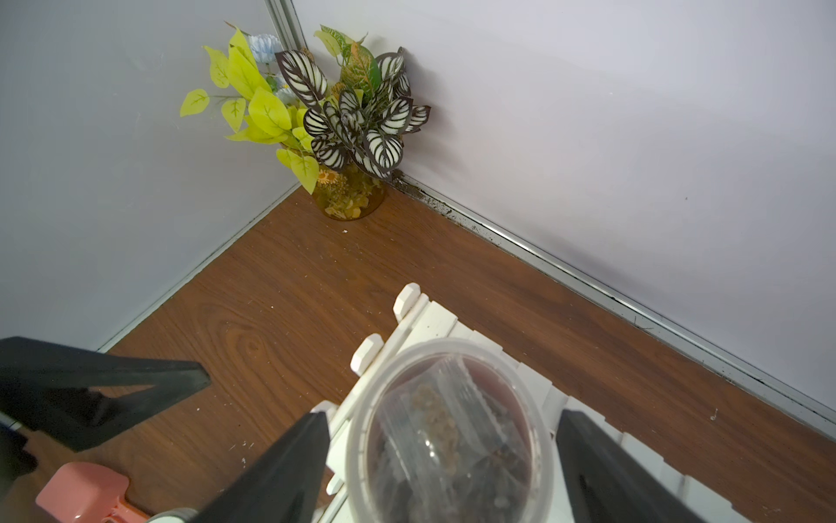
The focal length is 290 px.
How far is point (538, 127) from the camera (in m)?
0.387
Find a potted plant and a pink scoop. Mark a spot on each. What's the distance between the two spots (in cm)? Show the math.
Potted plant: at (338, 126), depth ≈ 35.2 cm
Pink scoop: at (85, 478), depth ≈ 36.2 cm
Offset in the image plane ≈ 51.0 cm
Depth offset = 36.2 − 35.2 = 1.0 cm
Distance = √(offset in the image plane² + depth offset²) = √(51.0² + 1.0²) = 51.0 cm
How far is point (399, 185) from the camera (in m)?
0.652
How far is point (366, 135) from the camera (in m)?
0.375
